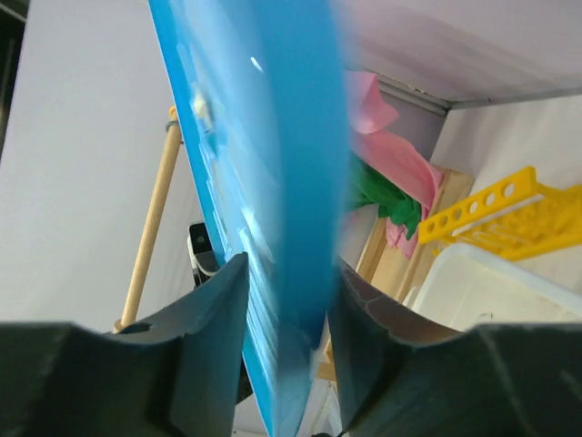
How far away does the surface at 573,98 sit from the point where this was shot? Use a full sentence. From the lens, the surface at 573,98 is about 51.0 cm away.
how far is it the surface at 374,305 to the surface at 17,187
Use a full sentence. The distance separating the surface at 374,305 and the surface at 17,187 is roughly 93.1 cm.
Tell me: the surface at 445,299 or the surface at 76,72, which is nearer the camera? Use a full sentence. Out of the surface at 445,299 and the surface at 76,72, closest to the camera is the surface at 445,299.
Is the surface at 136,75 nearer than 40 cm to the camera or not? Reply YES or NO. NO
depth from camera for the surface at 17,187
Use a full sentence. Judging by eye, the surface at 17,187 is 77.5 cm from the camera.
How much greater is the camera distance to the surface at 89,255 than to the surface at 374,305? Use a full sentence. The distance from the camera to the surface at 89,255 exceeds that to the surface at 374,305 by 73.8 cm.
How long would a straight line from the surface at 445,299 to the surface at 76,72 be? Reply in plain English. Straight-line distance, the surface at 445,299 to the surface at 76,72: 81.9 cm.
